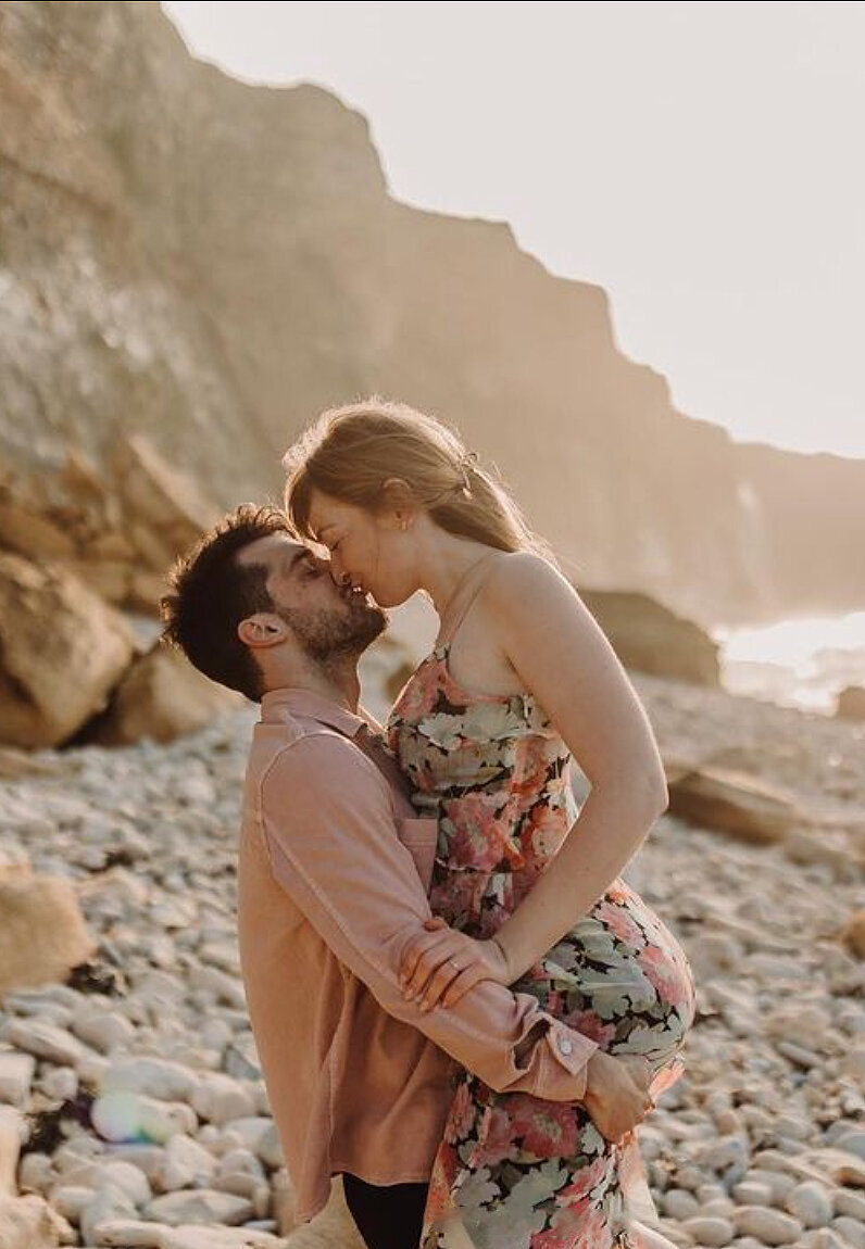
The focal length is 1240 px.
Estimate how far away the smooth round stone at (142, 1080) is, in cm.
411.3
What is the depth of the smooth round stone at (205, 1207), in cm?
348.2
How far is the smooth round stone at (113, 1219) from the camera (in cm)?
329.7
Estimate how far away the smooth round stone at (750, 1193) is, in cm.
390.0
